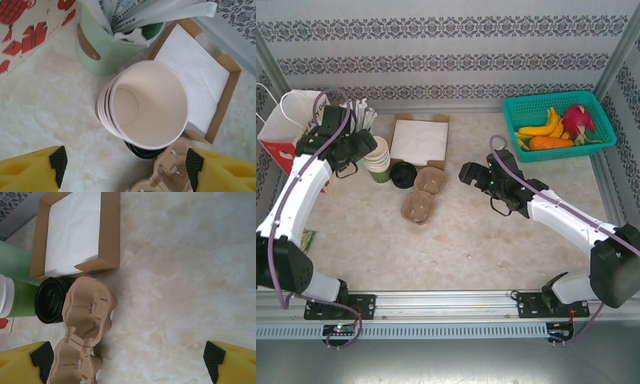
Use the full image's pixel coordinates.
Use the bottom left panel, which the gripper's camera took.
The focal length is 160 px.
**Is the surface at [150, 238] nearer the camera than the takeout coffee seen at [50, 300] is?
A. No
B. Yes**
B. Yes

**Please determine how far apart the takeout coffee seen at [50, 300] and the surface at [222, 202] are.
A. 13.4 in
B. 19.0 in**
A. 13.4 in

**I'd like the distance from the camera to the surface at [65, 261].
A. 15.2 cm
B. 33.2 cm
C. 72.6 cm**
B. 33.2 cm

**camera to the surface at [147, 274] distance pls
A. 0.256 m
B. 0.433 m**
A. 0.256 m

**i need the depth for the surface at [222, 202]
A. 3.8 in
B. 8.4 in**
B. 8.4 in

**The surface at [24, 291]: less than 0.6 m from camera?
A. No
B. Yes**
B. Yes

